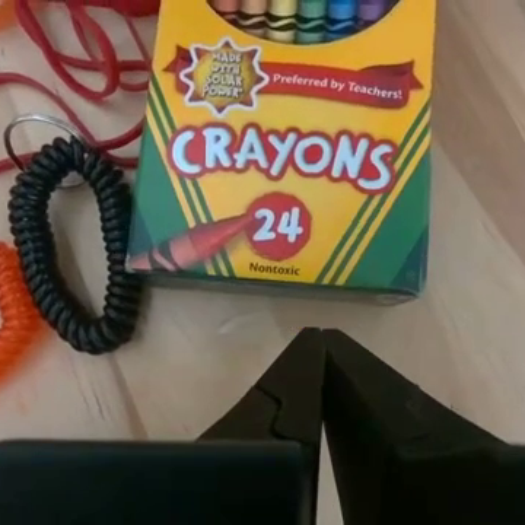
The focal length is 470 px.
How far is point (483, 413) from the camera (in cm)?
13.4
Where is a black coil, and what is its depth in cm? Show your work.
Position in the image: (94, 334)
Edge pixels: (59, 138), (89, 352)
Apparent span = √((89 - 59)² + (352 - 138)²) = 216 px
Actual span ≈ 6.2 cm
Distance = focal length × actual span / apparent span = 470 × 6.2 / 216 = 13.5 cm
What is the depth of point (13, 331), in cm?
13.4
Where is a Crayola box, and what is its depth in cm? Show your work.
Position in the image: (282, 197)
Edge pixels: (143, 137), (427, 151)
Apparent span = √((427 - 143)² + (151 - 137)²) = 284 px
Actual span ≈ 6.9 cm
Distance = focal length × actual span / apparent span = 470 × 6.9 / 284 = 11.4 cm
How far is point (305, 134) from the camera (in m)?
0.114
